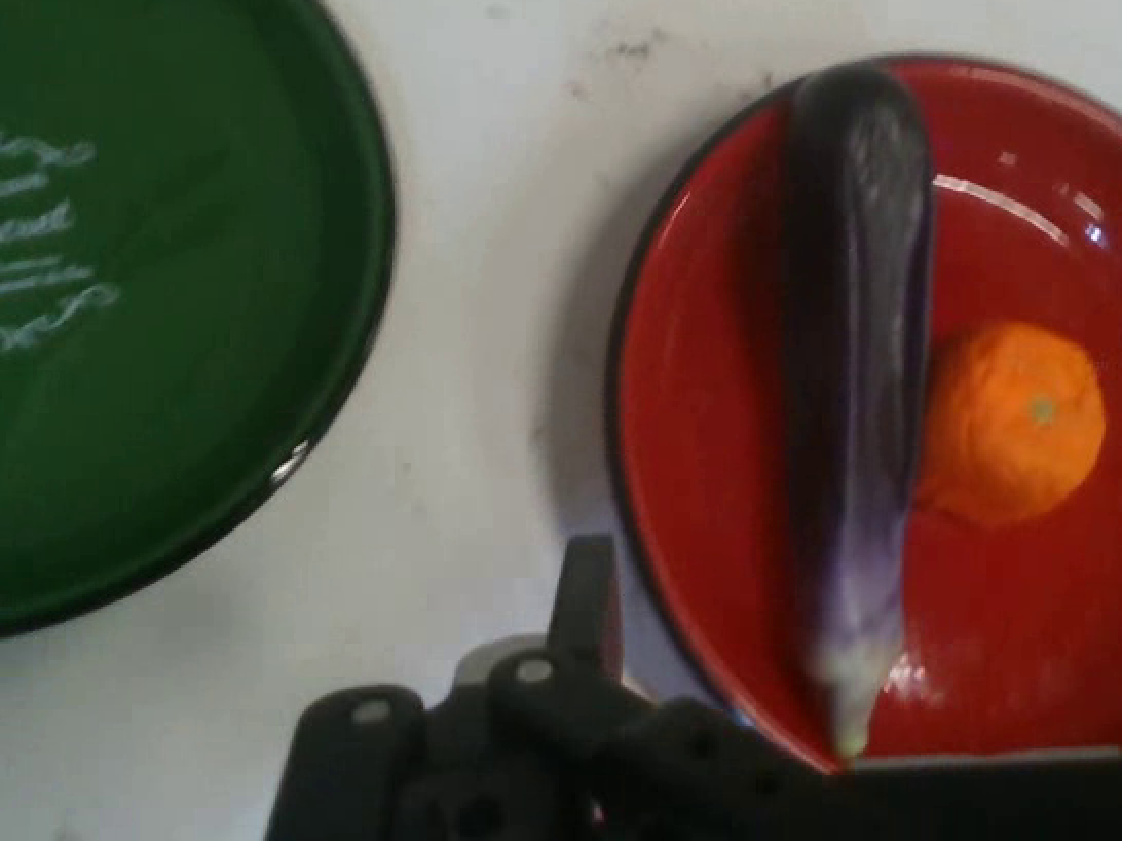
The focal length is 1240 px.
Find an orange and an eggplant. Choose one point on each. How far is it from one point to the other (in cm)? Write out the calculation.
Orange: pixel (1010, 420), depth ≈ 37.3 cm
Eggplant: pixel (862, 371), depth ≈ 36.4 cm
Offset in the image plane ≈ 4.8 cm
Depth offset = 37.3 − 36.4 = 0.9 cm
Total distance = √(offset in the image plane² + depth offset²) = √(4.8² + 0.9²) = 4.9 cm
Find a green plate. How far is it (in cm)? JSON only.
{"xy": [167, 264], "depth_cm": 35.8}
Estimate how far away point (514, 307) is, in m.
0.391
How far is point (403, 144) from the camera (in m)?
0.397
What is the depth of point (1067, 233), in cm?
45.1
